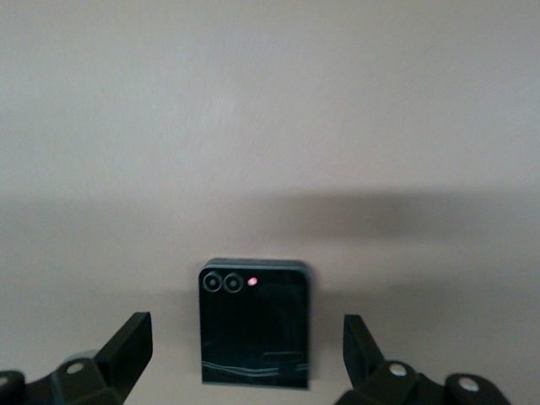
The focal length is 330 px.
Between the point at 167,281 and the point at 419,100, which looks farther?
the point at 167,281

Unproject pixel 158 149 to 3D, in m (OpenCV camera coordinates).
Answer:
(-0.076, -0.036, 0.218)

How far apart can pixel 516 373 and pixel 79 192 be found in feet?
1.04

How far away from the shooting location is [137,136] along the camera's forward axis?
218 millimetres

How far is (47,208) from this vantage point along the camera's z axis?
0.759 feet

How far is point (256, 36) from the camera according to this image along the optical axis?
0.663ft

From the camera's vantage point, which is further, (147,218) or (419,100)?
(147,218)

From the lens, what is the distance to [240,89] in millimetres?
207

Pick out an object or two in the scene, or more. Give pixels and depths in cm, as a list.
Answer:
- small black phone [256, 321]: 21.0 cm

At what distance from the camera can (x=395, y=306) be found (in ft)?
0.70

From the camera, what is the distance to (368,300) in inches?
8.49

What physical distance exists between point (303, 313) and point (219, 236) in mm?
74

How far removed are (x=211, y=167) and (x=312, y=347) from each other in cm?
14.0

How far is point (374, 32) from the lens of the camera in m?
0.20

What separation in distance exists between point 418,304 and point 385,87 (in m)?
0.14

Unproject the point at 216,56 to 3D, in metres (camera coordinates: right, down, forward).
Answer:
(-0.035, -0.093, 0.206)

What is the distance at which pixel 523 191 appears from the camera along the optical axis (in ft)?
0.65
